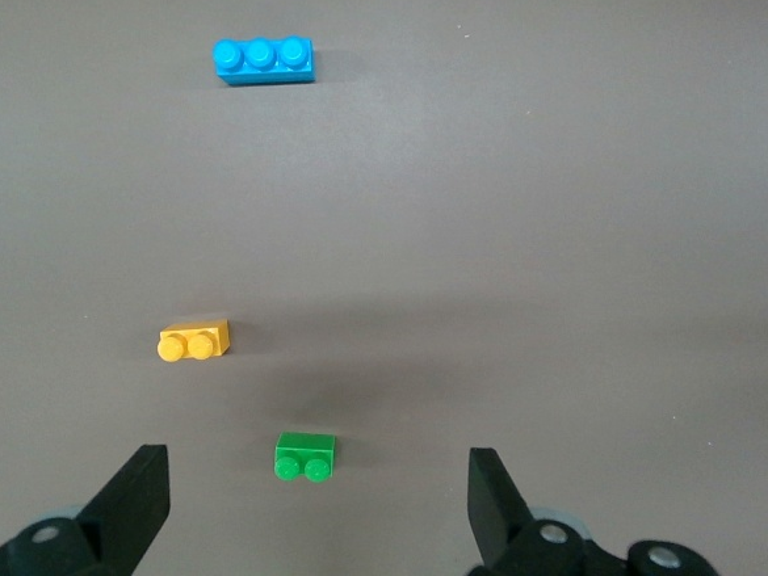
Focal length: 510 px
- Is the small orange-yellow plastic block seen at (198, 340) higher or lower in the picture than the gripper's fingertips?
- higher
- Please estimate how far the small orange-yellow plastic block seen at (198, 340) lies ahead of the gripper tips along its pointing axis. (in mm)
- 348 mm
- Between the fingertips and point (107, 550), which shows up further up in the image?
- the fingertips
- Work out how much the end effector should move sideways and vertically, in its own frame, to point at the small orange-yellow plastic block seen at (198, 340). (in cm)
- left 14.7 cm / down 4.3 cm
